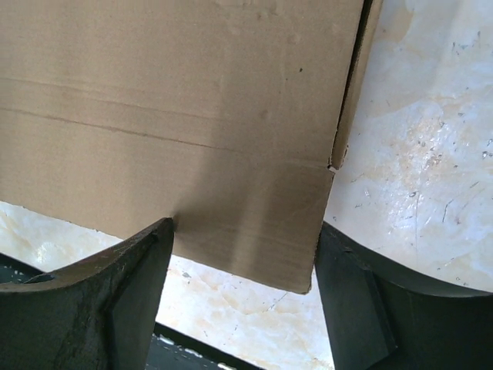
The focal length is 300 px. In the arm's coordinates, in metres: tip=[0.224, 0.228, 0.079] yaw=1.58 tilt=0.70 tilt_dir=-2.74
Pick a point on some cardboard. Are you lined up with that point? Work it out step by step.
Cardboard: at (192, 111)
Spot straight below the gripper: (238, 228)
Offset right in the image ≈ -0.022 m
Offset up in the image ≈ 0.056 m
Image right, in the arm's axes = (cos(yaw), sin(yaw)) = (cos(1.58), sin(1.58)) = (-0.009, 1.000)
Image up, in the arm's axes = (-sin(yaw), cos(yaw)) = (-1.000, -0.009)
Move = offset right * image right + offset up * image up = -0.022 * (-0.009, 1.000) + 0.056 * (-1.000, -0.009) = (-0.056, -0.023) m
Goal = tip + move = (0.224, 0.228) + (-0.056, -0.023) = (0.168, 0.205) m
Length of the move = sqrt((-0.056)^2 + (-0.023)^2) = 0.061 m
Lined up (within 0.02 m)? 0.061 >= 0.02, so no
